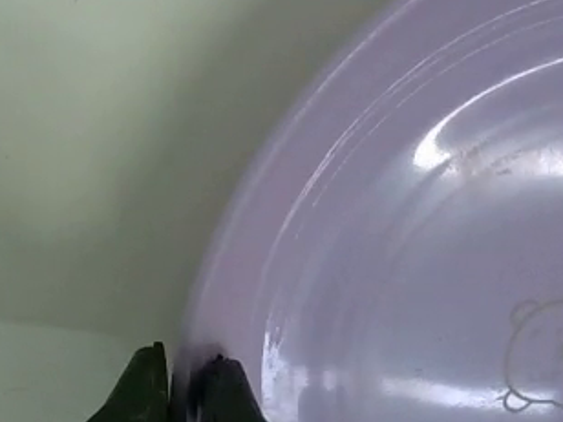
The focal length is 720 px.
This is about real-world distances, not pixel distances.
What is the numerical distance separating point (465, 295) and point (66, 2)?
0.10m

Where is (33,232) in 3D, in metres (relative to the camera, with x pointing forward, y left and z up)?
(0.145, 0.051, -0.005)

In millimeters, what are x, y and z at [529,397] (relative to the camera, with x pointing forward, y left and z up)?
(170, -59, -44)

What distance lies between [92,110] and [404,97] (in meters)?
0.06

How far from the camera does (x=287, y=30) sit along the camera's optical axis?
0.14m

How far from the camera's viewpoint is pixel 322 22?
14.3cm

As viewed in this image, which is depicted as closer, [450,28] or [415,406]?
[450,28]

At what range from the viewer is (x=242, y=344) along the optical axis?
0.482ft

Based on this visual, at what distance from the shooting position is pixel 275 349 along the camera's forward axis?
0.498 feet

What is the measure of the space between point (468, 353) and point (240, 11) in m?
0.09

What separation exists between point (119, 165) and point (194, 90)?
0.02 metres

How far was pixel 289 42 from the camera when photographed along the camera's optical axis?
143mm

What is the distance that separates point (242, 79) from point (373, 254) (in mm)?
46

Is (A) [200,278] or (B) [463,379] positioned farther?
(B) [463,379]

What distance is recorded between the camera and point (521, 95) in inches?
5.91

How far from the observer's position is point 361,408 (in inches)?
6.33

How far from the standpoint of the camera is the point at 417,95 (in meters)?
0.14

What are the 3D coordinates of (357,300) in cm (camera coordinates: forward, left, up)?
(15.5, -1.6, -2.0)

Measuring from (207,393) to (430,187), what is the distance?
2.63 inches

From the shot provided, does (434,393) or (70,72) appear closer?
(70,72)

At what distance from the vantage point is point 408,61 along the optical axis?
5.53 inches
